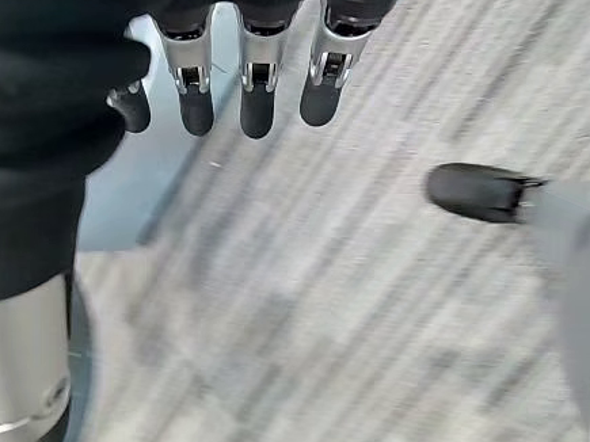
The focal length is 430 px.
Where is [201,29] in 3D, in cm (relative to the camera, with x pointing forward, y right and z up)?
(13.2, -2.9, 5.9)

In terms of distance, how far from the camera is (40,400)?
0.077m

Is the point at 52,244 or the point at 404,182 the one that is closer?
the point at 52,244

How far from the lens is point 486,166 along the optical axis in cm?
61.0

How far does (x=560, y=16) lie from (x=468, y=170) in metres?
0.207

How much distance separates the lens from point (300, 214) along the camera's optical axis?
68.8 cm

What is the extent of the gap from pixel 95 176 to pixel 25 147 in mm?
589

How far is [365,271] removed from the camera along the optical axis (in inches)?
25.75

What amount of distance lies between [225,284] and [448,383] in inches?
14.23

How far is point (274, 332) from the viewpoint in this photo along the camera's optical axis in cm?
69.8

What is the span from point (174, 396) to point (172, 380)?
0.030m

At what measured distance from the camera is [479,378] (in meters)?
0.607

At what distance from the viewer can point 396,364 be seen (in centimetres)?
63.9

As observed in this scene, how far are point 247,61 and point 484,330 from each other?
1.833 ft

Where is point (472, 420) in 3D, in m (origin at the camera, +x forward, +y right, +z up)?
(0.608, 0.231, -0.266)

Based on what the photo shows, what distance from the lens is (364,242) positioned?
2.151 feet

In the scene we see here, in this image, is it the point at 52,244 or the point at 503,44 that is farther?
the point at 503,44

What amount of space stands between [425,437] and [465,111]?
1.469 ft

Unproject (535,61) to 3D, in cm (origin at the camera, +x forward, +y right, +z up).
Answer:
(59.8, 29.2, 19.7)

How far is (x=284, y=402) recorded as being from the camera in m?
0.691

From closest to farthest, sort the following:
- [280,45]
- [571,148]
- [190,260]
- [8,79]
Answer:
1. [8,79]
2. [280,45]
3. [571,148]
4. [190,260]

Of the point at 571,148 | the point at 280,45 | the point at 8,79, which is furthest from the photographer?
the point at 571,148

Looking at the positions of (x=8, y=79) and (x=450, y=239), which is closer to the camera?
(x=8, y=79)
